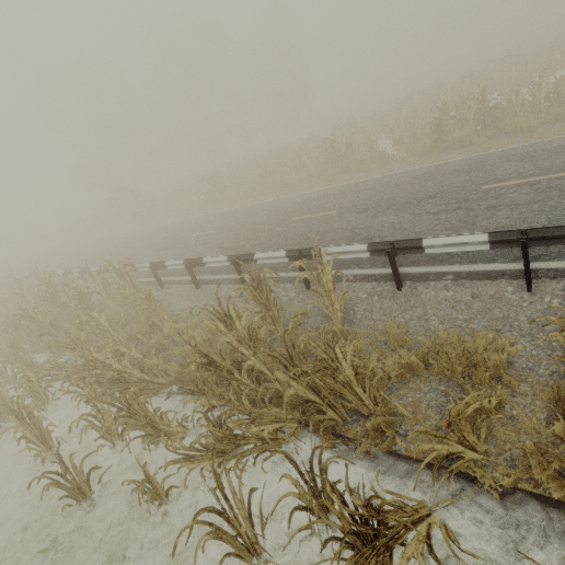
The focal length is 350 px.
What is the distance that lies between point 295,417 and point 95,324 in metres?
5.85

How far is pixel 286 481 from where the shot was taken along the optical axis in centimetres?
509

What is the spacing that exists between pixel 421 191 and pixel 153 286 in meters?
9.31

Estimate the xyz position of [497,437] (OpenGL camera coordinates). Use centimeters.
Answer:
(226, -162, -399)

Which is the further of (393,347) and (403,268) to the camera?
(403,268)

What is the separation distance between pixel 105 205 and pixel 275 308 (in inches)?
1210

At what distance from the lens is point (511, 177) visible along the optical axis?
877cm

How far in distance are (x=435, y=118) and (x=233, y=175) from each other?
12497 millimetres

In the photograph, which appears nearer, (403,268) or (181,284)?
(403,268)

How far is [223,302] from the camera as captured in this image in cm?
918

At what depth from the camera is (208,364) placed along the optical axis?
195 inches

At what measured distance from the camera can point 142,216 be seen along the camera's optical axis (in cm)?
2798

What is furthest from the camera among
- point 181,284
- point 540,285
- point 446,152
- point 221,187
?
point 221,187

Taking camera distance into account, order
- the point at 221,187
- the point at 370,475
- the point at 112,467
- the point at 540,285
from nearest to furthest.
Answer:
the point at 370,475, the point at 540,285, the point at 112,467, the point at 221,187

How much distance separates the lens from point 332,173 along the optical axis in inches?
650

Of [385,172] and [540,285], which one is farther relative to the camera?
[385,172]

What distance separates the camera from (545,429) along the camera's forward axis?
152 inches

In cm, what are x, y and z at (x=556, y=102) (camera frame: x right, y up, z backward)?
(1000, 665, -1304)
